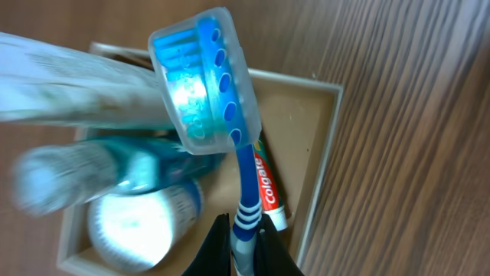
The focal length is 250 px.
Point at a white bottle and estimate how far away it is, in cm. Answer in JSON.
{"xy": [134, 225], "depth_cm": 21.6}
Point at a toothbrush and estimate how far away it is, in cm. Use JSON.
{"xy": [243, 172], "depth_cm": 8.4}
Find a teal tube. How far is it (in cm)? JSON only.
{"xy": [146, 164], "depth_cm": 15.0}
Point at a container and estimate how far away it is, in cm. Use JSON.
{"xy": [325, 154], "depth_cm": 25.5}
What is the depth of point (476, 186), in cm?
22.8
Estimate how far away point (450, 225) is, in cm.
23.4
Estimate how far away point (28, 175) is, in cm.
11.3
